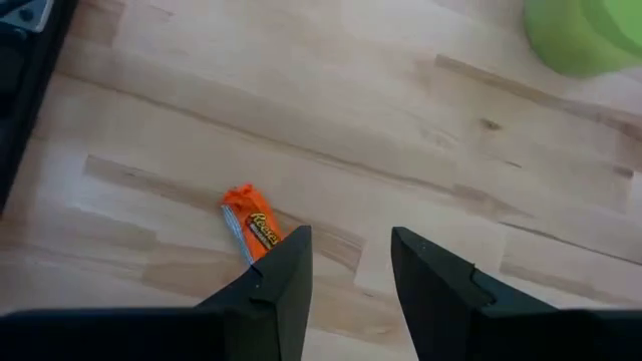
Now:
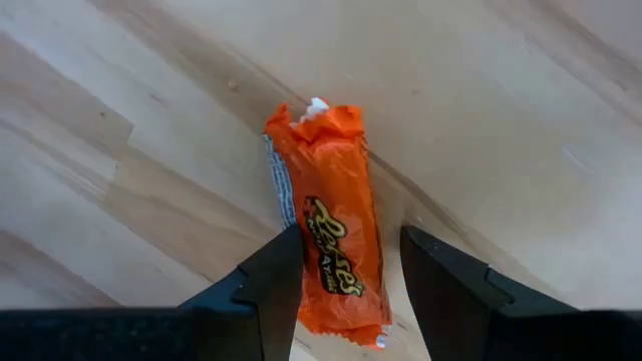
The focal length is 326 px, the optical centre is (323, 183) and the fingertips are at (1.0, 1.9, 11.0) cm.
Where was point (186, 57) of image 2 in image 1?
[176, 194]
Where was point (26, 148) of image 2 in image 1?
[94, 266]
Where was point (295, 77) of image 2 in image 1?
[220, 187]
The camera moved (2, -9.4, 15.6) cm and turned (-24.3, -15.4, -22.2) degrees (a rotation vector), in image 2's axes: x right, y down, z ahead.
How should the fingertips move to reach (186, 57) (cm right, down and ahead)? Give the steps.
Match in image 1: (176, 194)
Lens distortion: small
Without the rotation = (176, 194) rotated by (24.3, 15.4, 22.2) degrees = (295, 13)
Parallax in x = 295 - 186 = 109 px
Pixels from centre = 295 - 323 = -28 px
Depth = (focal length · move right - pixels from centre · move ahead) / parallax = (326 · 2 - (-28) · 15.6) / 109 = (652 - (-436.8)) / 109 = 1088.8 / 109 = 10.0 cm
Right of the camera = (x - centre x) · depth / focal length = (186 - 323) · 10.0 / 326 = -4.2 cm
Down from the camera = (y - centre y) · depth / focal length = (57 - 183) · 10.0 / 326 = -3.9 cm
Offset = (right, down, depth) - fingertips = (-4.2, -3.9, 10.0) - (1.0, 1.9, 11.0) = (-5.2, -5.8, -1.0) cm
Is that point where the fingertips would close? no
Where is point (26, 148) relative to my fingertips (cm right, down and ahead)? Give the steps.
Match in image 1: (94, 266)
Lens distortion: small
Without the rotation = (94, 266) rotated by (24.3, 15.4, 22.2) degrees = (213, 58)
Parallax in x = 213 - 26 = 187 px
Pixels from centre = 213 - 323 = -110 px
Depth = (focal length · move right - pixels from centre · move ahead) / parallax = (326 · 2 - (-110) · 15.6) / 187 = (652 - (-1716)) / 187 = 2368 / 187 = 12.7 cm
Right of the camera = (x - centre x) · depth / focal length = (26 - 323) · 12.7 / 326 = -11.6 cm
Down from the camera = (y - centre y) · depth / focal length = (148 - 183) · 12.7 / 326 = -1.4 cm
Offset = (right, down, depth) - fingertips = (-11.6, -1.4, 12.7) - (1.0, 1.9, 11.0) = (-12.6, -3.3, 1.7) cm
Is that point where the fingertips would close? no
